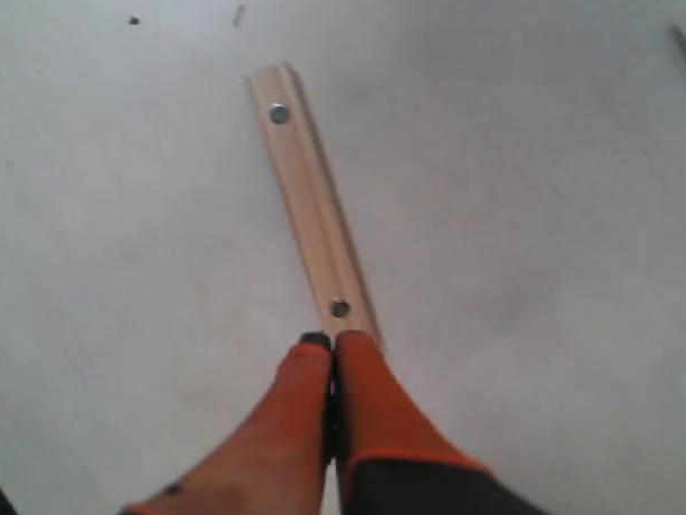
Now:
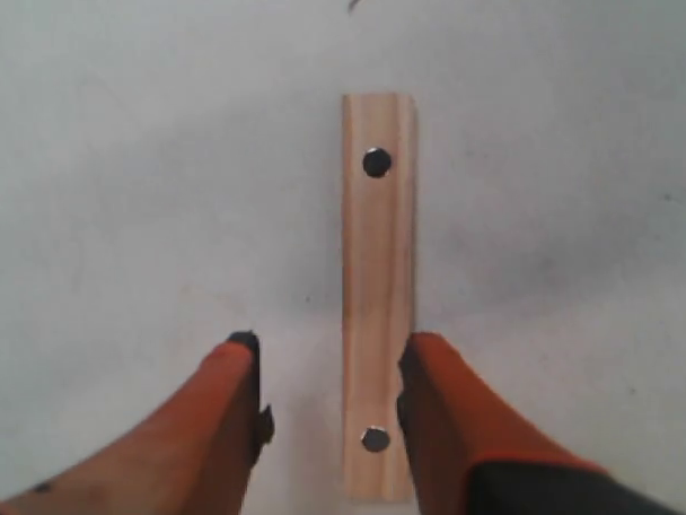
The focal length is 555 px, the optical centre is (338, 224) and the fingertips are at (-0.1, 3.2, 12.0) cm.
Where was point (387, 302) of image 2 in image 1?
[319, 214]
